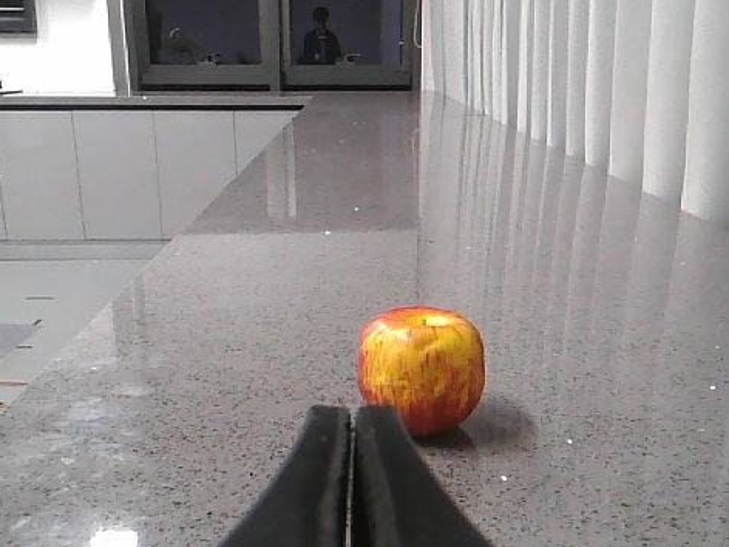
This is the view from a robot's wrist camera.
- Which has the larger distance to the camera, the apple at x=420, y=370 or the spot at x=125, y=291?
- Looks like the spot at x=125, y=291.
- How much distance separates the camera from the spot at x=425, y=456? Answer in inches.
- Its depth is about 15.8 in.
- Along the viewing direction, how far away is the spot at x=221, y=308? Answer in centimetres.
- The spot at x=221, y=308 sits about 64.7 cm away.
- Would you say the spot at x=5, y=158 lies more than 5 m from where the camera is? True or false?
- False.
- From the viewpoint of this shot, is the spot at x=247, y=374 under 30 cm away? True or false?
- False.
